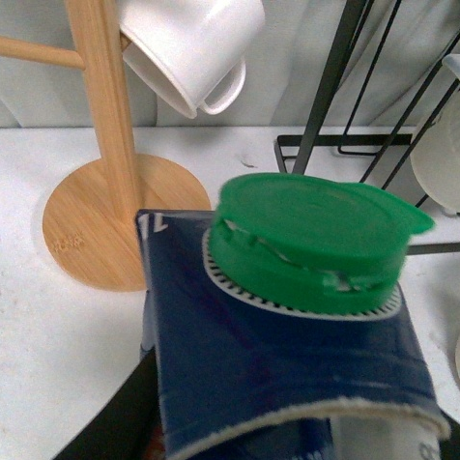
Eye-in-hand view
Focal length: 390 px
Q: Does the green cap at [310, 244] fail to be nearer the lens than the cup? Format: JSON
A: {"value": "no"}
Q: If the arm must stay on the far side of the green cap at [310, 244] from the cup, which side of the green cap at [310, 244] should it be on, right or left? Format: JSON
A: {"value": "right"}
Q: Cropping steadily from the left border, which object starts losing pixels first: the cup or the green cap at [310, 244]? Format: JSON
A: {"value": "the cup"}
Q: Which of the cup or the green cap at [310, 244] survives longer if the picture is cropped downward from its top? Format: JSON
A: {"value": "the green cap"}
Q: In a depth map coloured red for near and blue for far, would the cup be redder than the green cap at [310, 244]? Format: JSON
A: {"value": "no"}
